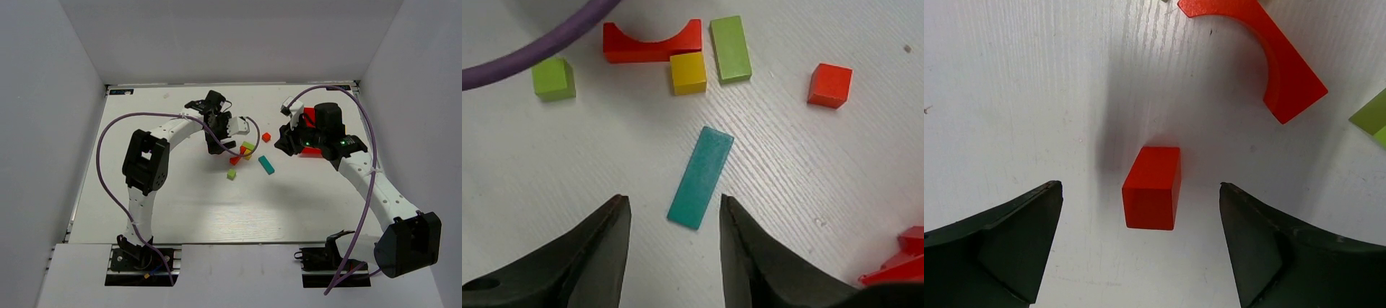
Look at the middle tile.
What is the lateral distance, with direction, from the gripper tips to the lime-green cube at 552,78? Use a full sentence.

The side offset from the fingertips to the lime-green cube at 552,78 works out to 10.0 centimeters to the left.

gripper pushed 30 centimeters where it points... still short of the yellow cube at 689,71?

No

In this image, is the orange-red cube at 829,84 less than 30 centimeters from the tips of the fingers?

Yes

